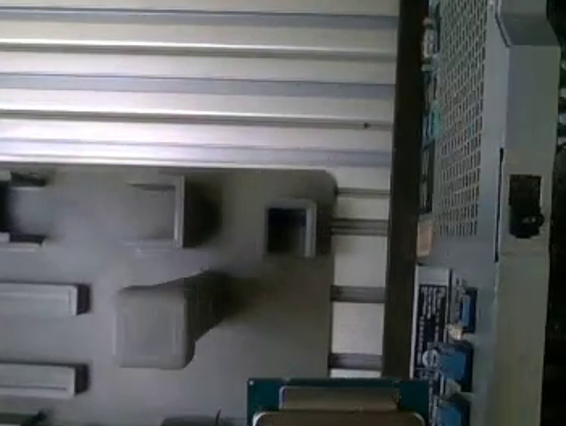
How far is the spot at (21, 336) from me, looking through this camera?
15 in
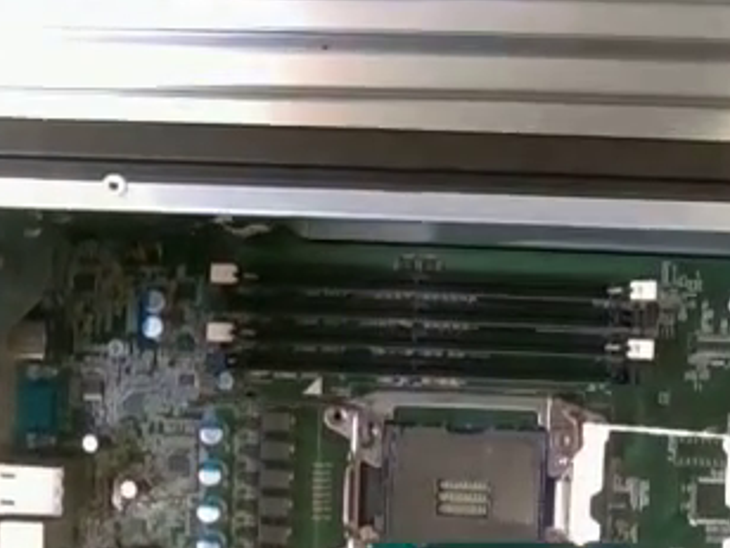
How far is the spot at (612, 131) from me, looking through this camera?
8 in
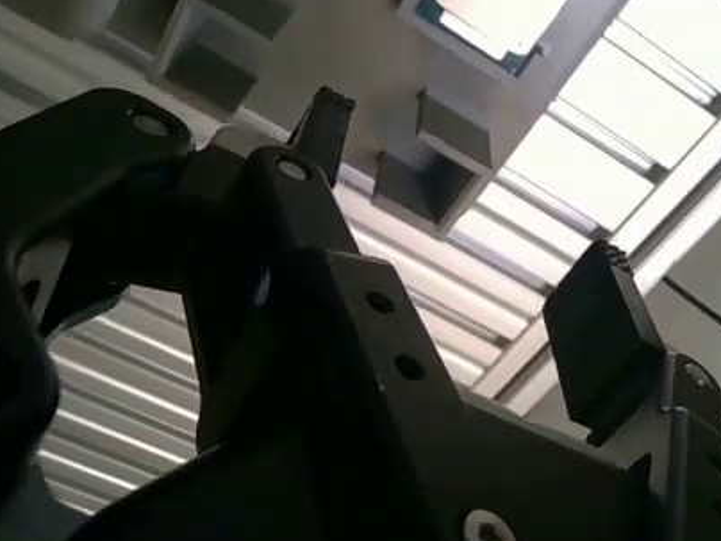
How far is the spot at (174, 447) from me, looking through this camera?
17 in
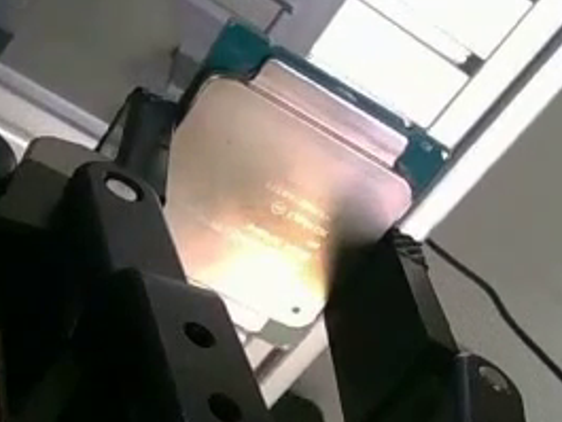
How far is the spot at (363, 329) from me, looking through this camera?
6 in
